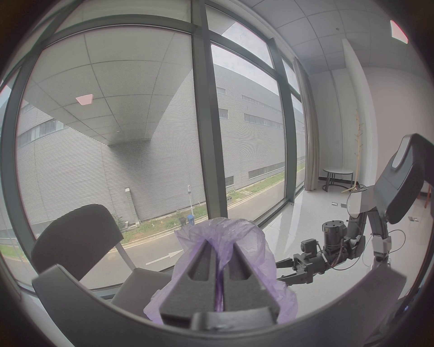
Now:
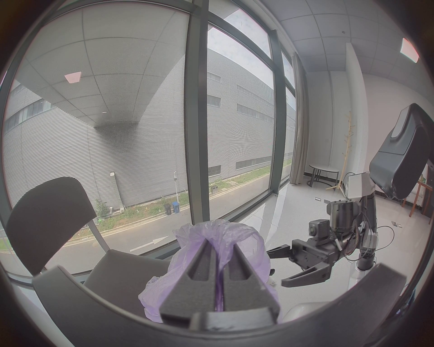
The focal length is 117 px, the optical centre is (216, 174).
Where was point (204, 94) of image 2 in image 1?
[215, 108]
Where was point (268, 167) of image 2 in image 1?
[281, 174]
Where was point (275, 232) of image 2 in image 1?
[293, 241]
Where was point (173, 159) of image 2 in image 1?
[186, 173]
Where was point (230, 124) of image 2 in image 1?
[240, 134]
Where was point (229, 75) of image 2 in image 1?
[235, 86]
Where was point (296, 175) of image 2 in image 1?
[311, 181]
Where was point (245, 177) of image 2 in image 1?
[257, 186]
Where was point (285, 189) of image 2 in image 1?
[301, 196]
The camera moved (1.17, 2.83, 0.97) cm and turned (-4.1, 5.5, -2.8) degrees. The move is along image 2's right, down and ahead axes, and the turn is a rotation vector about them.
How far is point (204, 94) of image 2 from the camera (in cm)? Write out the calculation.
Same point in image 1: (215, 108)
Lens distortion: too large to triangulate
Estimated depth ≈ 62.0 cm
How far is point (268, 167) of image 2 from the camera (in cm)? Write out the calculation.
Same point in image 1: (281, 174)
Lens distortion: too large to triangulate
Estimated depth ≈ 173.6 cm
